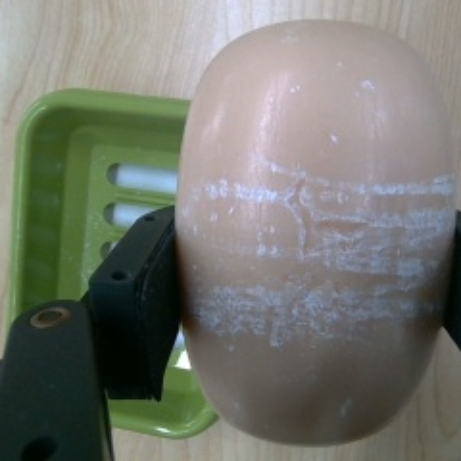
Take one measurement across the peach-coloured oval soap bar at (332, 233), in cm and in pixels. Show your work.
Physical size ≈ 5.1 cm
Edges: (177, 233), (452, 233)
Apparent size = 452 - 177 = 275 px
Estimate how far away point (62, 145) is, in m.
0.17
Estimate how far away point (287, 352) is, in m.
0.07
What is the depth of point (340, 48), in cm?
7.2
